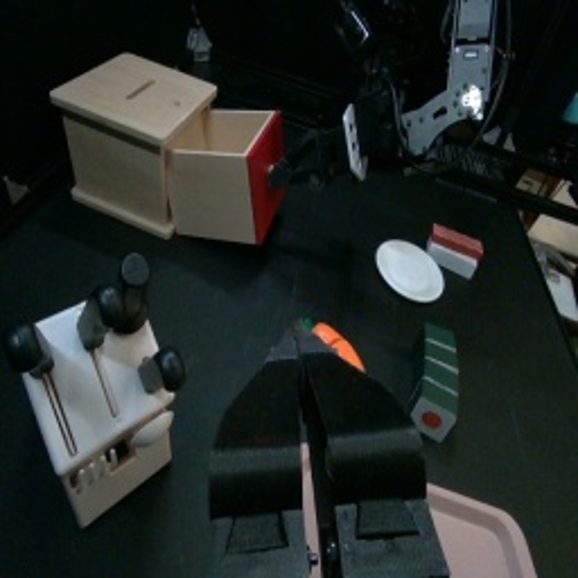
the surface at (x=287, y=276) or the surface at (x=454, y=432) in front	The surface at (x=454, y=432)
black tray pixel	Not in this picture
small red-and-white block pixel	(x=457, y=247)
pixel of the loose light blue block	Not in view
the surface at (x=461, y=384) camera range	37.9 cm
